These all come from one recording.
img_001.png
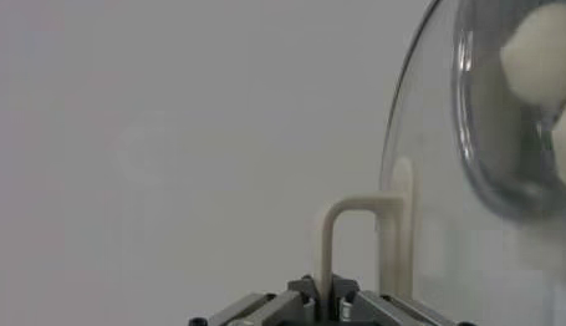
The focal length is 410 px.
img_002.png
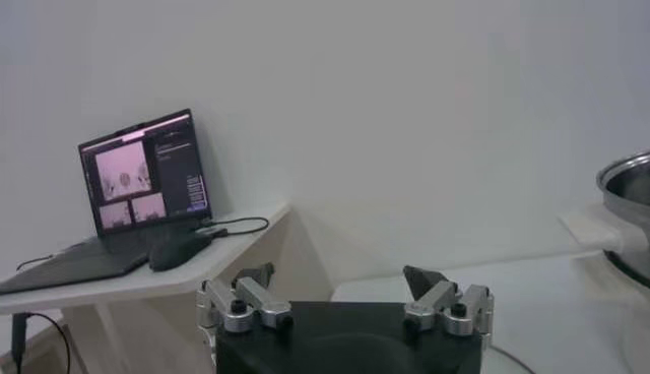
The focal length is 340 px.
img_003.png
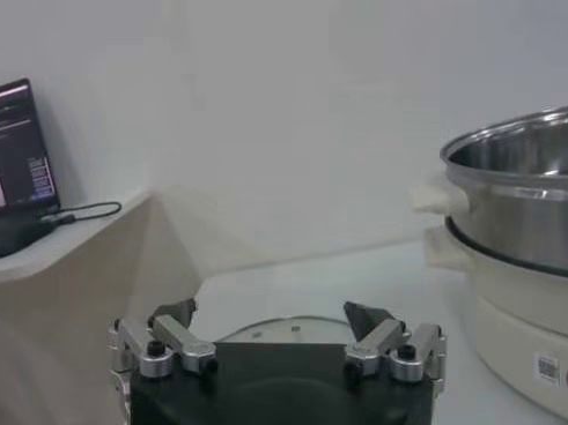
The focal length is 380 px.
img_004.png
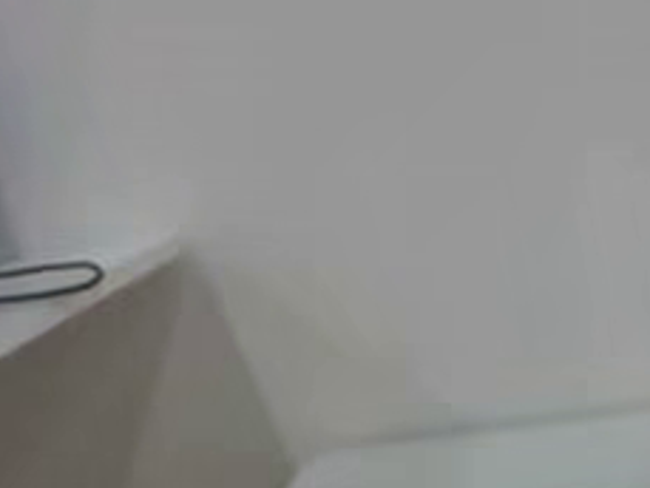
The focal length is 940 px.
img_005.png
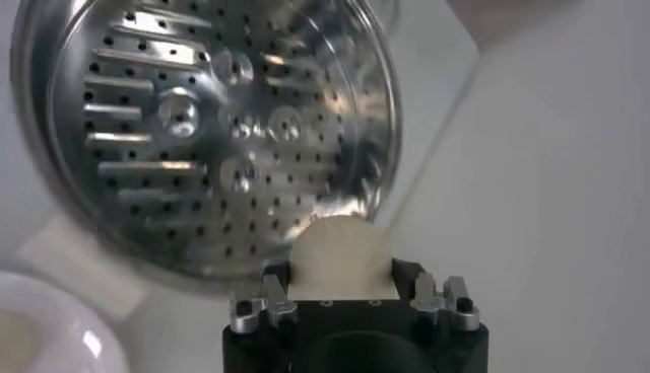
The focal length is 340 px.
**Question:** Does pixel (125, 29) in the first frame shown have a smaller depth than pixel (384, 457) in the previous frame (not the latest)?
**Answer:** Yes

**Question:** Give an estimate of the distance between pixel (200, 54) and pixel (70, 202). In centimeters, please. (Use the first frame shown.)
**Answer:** 28 cm

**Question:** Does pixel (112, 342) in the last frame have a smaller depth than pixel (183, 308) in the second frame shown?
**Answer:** Yes

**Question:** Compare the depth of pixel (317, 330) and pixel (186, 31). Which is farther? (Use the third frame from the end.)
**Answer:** Pixel (186, 31)

